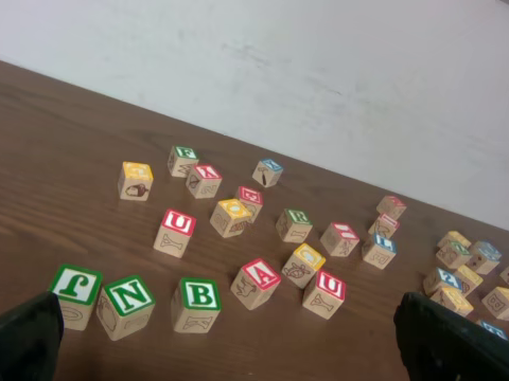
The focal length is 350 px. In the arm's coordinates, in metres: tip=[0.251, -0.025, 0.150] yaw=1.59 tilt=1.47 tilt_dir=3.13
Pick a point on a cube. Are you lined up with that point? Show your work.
Cube: pixel (177, 227)
Going straight down, the gripper lands: below the picture
Gap right in the picture ≈ 0.002 m
Gap up in the picture ≈ 0.193 m
Picture right, in the arm's axes = (cos(yaw), sin(yaw)) = (cos(1.59), sin(1.59)) = (-0.019, 1.000)
Picture up, in the arm's axes = (-sin(yaw), cos(yaw)) = (-1.000, -0.019)
Move = gap right · picture right + gap up · picture up = 0.002 · (-0.019, 1.000) + 0.193 · (-1.000, -0.019) = (-0.193, -0.002) m
Goal = tip + move = (0.251, -0.025) + (-0.193, -0.002) = (0.058, -0.027) m
Length of the move = √((-0.193)² + (-0.002)²) = 0.193 m
Lined up (within 0.02 m)? 0.193 ≥ 0.02, so no
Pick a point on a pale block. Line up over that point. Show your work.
Pale block: pixel (304, 262)
Going straight down, the gripper lands: below the picture
Gap right in the picture ≈ 0.138 m
Gap up in the picture ≈ 0.199 m
Picture right, in the arm's axes = (cos(yaw), sin(yaw)) = (cos(1.59), sin(1.59)) = (-0.019, 1.000)
Picture up, in the arm's axes = (-sin(yaw), cos(yaw)) = (-1.000, -0.019)
Move = gap right · picture right + gap up · picture up = 0.138 · (-0.019, 1.000) + 0.199 · (-1.000, -0.019) = (-0.202, 0.134) m
Goal = tip + move = (0.251, -0.025) + (-0.202, 0.134) = (0.049, 0.109) m
Length of the move = √((-0.202)² + 0.134²) = 0.242 m
Lined up before the move (within 0.02 m)? 0.242 ≥ 0.02, so no
